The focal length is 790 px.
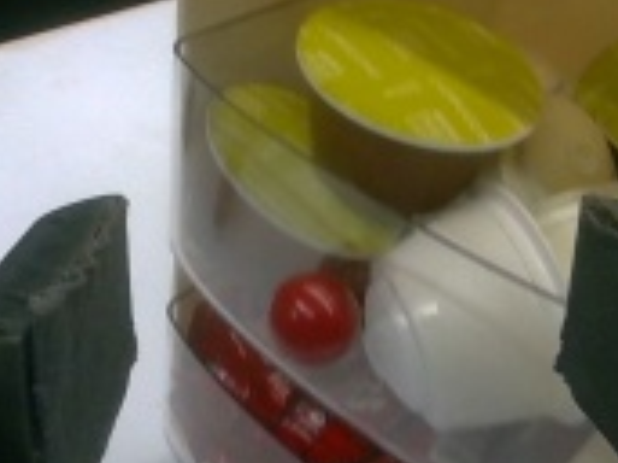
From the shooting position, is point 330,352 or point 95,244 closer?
point 95,244

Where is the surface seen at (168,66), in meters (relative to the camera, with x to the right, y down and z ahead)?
(-0.087, -0.102, 0.479)

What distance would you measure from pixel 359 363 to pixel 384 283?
0.066ft

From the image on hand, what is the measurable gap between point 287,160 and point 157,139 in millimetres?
267

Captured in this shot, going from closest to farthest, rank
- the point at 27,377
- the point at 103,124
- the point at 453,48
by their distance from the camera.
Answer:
the point at 27,377 < the point at 453,48 < the point at 103,124

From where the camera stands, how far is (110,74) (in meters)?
0.46

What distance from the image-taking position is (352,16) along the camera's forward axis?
0.17 meters

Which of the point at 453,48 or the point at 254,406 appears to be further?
the point at 254,406

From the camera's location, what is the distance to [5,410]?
0.225 ft

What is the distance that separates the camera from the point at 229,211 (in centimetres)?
17.8

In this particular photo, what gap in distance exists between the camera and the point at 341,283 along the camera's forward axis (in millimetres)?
149

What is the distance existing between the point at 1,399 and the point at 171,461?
0.22m

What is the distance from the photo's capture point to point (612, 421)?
0.300ft

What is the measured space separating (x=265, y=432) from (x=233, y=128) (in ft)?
0.26

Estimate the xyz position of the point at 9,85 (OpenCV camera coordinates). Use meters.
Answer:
(-0.171, -0.083, 0.436)

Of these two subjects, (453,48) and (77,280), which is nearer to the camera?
(77,280)

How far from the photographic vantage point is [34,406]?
7.1 cm

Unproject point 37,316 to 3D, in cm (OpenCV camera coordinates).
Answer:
(-2.5, 0.8, 7.1)

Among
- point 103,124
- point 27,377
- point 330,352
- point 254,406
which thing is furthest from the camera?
point 103,124

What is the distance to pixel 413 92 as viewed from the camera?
0.528ft

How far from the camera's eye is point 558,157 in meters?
0.18

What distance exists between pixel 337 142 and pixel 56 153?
27.2 centimetres

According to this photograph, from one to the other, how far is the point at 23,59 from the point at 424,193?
1.212 feet
